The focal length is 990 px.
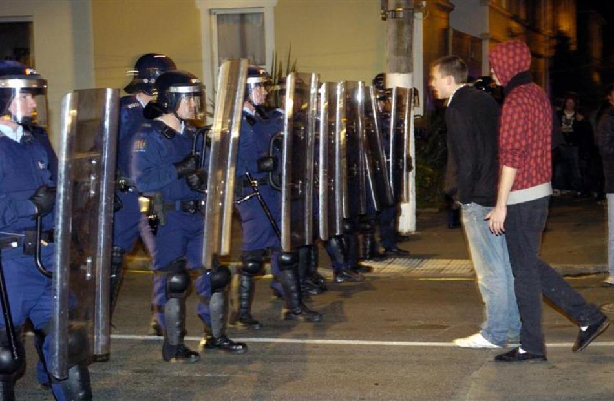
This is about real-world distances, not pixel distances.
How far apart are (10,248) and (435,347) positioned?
10.5 ft

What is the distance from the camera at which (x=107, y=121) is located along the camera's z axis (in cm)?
482

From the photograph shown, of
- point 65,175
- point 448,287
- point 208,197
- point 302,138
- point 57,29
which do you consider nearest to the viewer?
point 65,175

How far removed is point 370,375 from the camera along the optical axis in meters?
6.23

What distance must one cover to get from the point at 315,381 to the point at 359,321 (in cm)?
181

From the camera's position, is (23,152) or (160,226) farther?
(160,226)

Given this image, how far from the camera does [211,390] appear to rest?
601 centimetres

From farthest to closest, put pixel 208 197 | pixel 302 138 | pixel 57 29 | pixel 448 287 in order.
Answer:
pixel 57 29, pixel 448 287, pixel 302 138, pixel 208 197

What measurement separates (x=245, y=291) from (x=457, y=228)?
5938 mm

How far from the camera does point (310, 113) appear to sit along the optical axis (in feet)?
25.4

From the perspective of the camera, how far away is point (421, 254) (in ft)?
37.5

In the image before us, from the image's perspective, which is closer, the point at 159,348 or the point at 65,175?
the point at 65,175

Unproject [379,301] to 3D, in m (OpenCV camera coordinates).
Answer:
(0.64, 0.90, 8.74)

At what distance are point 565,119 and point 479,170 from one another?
10197 mm

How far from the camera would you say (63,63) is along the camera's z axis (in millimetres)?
14891

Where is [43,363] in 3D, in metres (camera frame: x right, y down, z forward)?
(-1.47, 0.91, 5.52)

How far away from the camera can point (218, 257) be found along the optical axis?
671 centimetres

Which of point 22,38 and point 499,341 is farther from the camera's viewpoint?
point 22,38

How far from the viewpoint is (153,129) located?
642cm

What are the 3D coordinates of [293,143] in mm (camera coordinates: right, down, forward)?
(-100, -431, 7508)

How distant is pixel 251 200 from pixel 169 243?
1.08 meters

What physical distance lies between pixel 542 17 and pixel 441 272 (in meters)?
21.4

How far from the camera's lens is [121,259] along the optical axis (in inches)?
290
